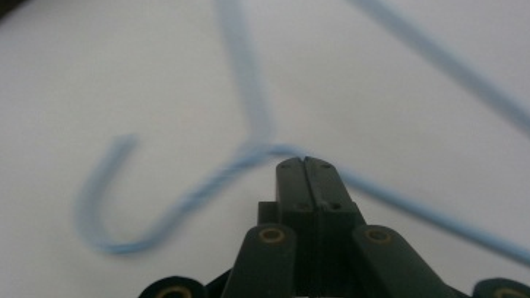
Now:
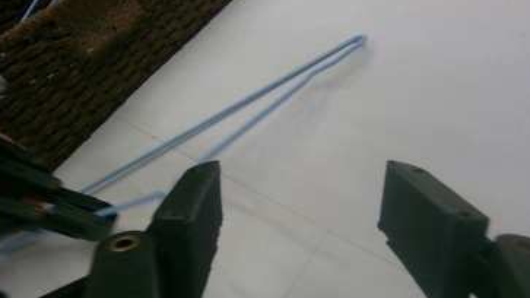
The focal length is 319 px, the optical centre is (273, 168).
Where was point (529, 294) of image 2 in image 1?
on the gripper
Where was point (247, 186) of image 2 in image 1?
[289, 100]
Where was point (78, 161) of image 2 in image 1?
[25, 9]
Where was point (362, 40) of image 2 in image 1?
out of view
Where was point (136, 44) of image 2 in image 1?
out of view
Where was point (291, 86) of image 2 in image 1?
out of view
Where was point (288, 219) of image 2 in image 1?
[346, 160]
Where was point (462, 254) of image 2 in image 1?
on the gripper
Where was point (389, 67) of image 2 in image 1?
out of view
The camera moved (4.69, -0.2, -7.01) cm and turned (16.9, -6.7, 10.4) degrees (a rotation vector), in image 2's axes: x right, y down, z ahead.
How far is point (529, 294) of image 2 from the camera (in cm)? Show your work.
Same point in image 1: it moves with the camera, so can't triangulate
Estimated depth ≈ 5.3 cm
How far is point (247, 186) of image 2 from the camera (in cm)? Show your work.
Same point in image 1: (289, 100)
Lens distortion: small
With the camera's turn undone = (289, 100) rotated by (-16.9, 6.7, -10.4) degrees = (322, 189)
Disparity in x = 322 - 247 = 75 px
Pixels from centre = 322 - 273 = 49 px
Depth = (focal length * move right - pixels from centre * move ahead) / disparity = (319 * 4.69 - 49 * (-7.01)) / 75 = (1496.11 - (-343.49)) / 75 = 1839.6 / 75 = 24.5 cm
